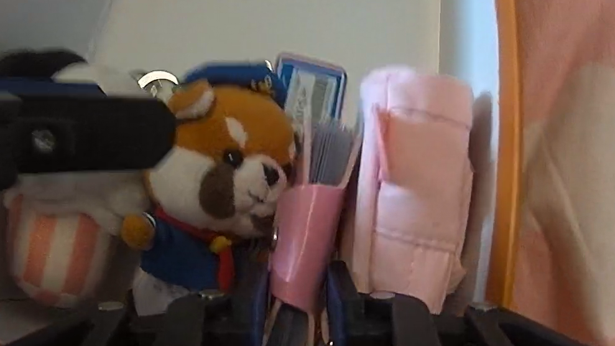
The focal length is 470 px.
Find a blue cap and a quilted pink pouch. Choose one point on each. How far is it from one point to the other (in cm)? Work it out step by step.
Blue cap: pixel (256, 76), depth ≈ 19.6 cm
Quilted pink pouch: pixel (415, 169), depth ≈ 14.2 cm
Difference across the image ≈ 6.7 cm
Depth difference = 19.6 - 14.2 = 5.4 cm
Total distance = sqrt(difference across the image^2 + depth difference^2) = sqrt(6.7^2 + 5.4^2) = 8.6 cm
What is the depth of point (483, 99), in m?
0.150
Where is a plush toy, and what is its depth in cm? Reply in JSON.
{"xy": [214, 189], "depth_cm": 17.6}
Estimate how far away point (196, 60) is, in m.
0.258
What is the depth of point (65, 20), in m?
0.230
